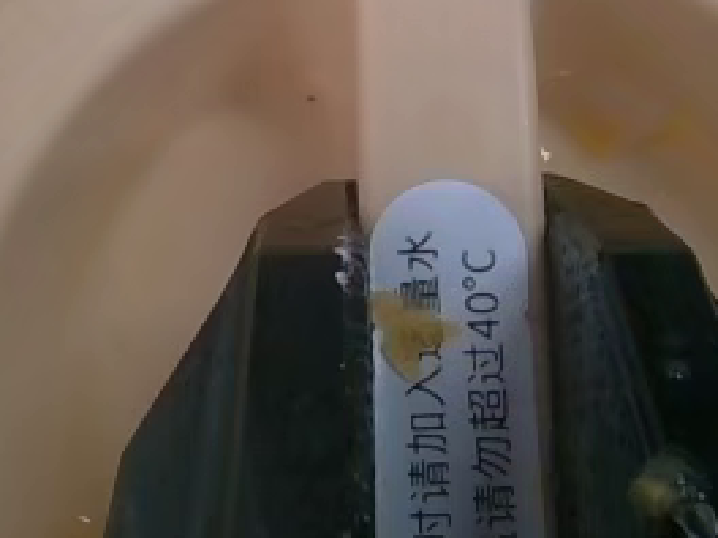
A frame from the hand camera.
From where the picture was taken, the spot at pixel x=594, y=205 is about 9.2 cm away.
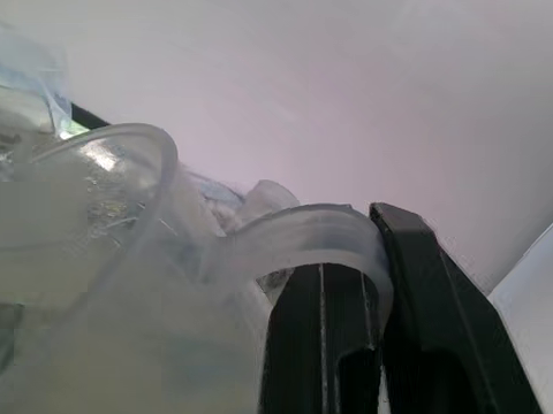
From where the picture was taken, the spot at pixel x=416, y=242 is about 7.5 cm away.
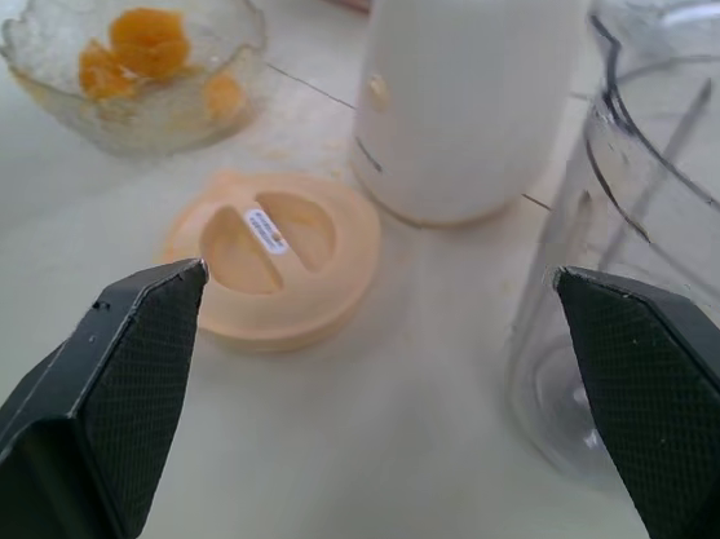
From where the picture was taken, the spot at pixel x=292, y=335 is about 26.0 cm away.
